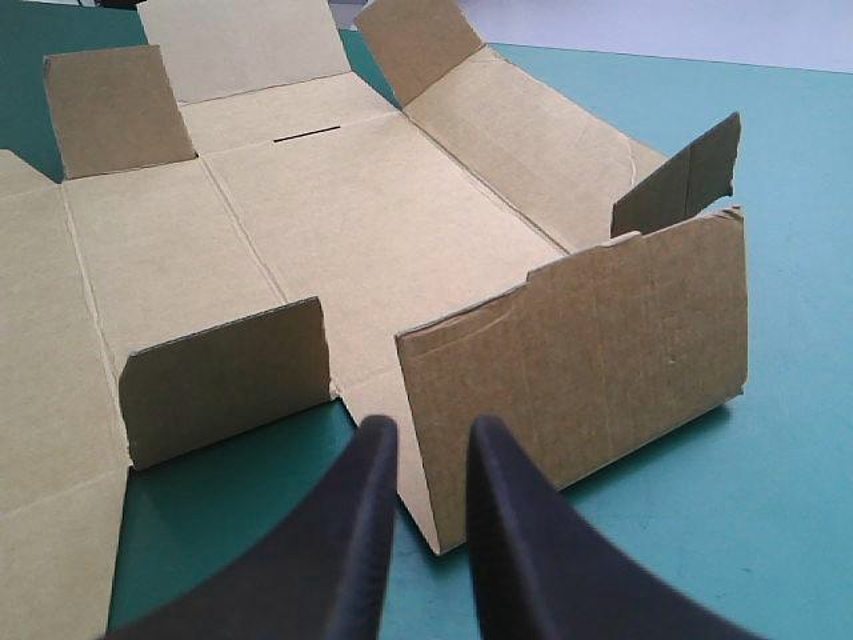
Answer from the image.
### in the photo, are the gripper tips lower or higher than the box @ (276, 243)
The gripper tips are lower in the photo.

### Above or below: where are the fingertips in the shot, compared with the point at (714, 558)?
The fingertips appear above the point at (714, 558) in the shot.

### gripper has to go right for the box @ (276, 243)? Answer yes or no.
no

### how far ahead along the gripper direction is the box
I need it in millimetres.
Roughly 316 millimetres ahead of the tips.

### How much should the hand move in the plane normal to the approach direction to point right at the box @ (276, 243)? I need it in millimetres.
You'd move 100 millimetres left and 53 millimetres down.

